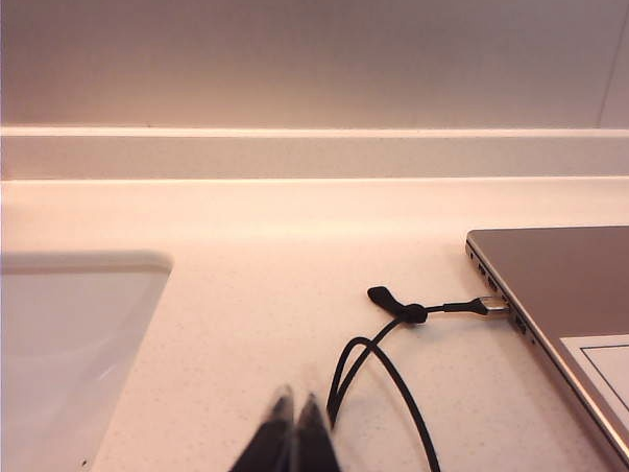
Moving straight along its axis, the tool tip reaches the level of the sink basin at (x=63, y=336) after 6.0 in.
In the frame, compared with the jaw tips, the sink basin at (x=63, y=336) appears higher.
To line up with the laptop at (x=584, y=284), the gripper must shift right.
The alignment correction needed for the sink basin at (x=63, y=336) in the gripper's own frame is 6.3 in left and 4.7 in down.
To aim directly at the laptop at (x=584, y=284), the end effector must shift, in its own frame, down.
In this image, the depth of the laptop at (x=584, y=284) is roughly 12.2 in.
